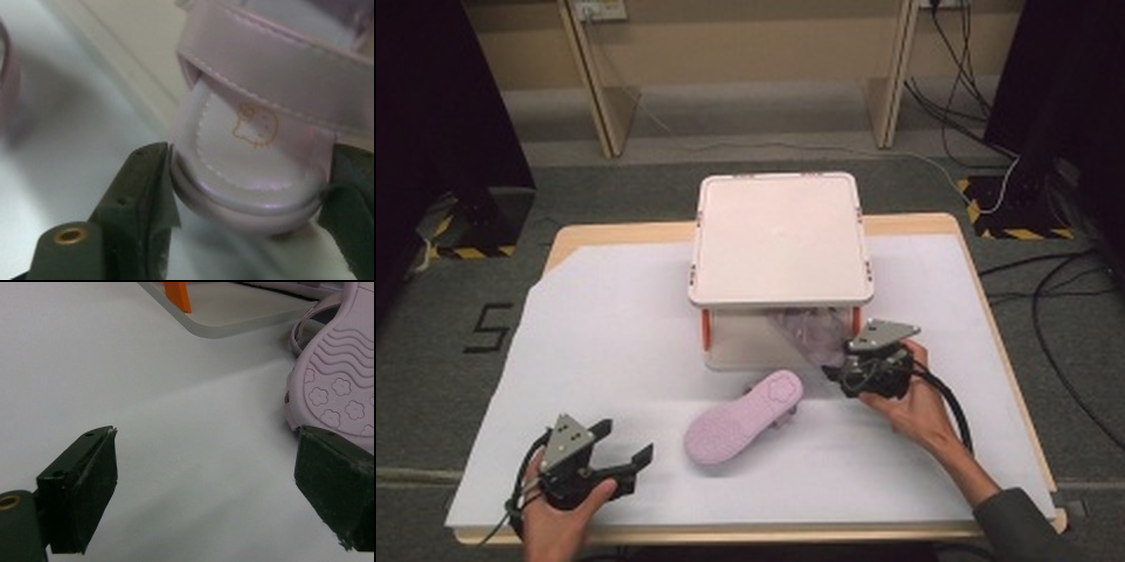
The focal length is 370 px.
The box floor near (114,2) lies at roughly 178 millimeters from the camera.
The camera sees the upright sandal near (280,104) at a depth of 82 millimeters.
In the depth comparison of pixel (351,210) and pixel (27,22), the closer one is pixel (351,210).
